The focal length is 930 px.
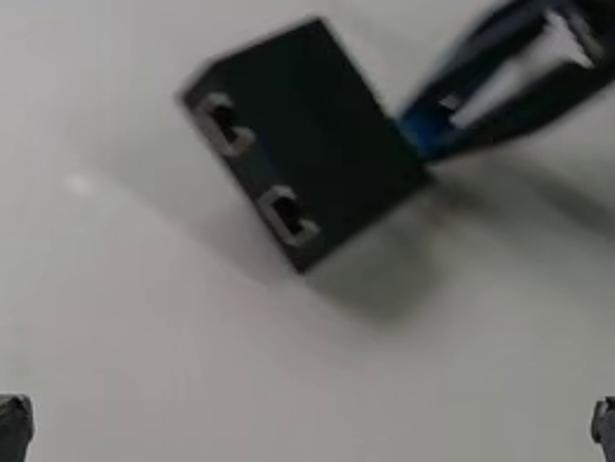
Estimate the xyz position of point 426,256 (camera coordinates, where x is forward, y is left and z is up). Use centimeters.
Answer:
(26.8, -3.3, -0.8)

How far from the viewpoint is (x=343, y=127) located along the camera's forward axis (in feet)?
0.863

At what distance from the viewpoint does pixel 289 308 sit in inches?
9.54

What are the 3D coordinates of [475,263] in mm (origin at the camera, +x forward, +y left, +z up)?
(272, -48, -10)

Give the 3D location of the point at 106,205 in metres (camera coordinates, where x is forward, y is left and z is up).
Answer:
(0.248, 0.054, 0.007)

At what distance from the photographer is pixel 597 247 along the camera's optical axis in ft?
0.952

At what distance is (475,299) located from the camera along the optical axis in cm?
26.4

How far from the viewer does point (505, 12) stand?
0.283 m

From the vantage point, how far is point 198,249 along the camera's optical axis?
24.6cm

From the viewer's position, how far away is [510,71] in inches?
12.52

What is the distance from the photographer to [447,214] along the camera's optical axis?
11.11 inches

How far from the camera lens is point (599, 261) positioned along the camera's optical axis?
0.286 m
